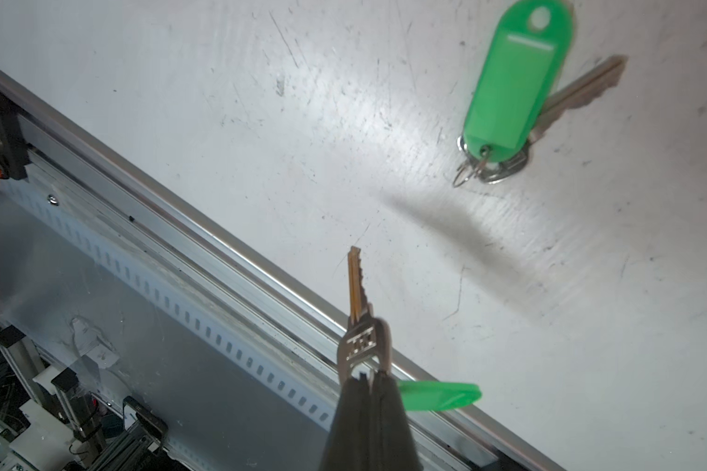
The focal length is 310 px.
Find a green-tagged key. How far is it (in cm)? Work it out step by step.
Position in the image: (532, 35)
Opposite edges: (484, 64), (550, 90)
Span in the image = √((550 - 484)² + (90 - 64)²) = 71 px
Real span ≈ 2.2 cm
Depth = focal length · real span / span in the image = 310 · 2.2 / 71 = 9.6 cm
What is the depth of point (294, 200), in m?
0.17
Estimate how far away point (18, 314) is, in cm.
47.8
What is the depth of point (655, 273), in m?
0.12
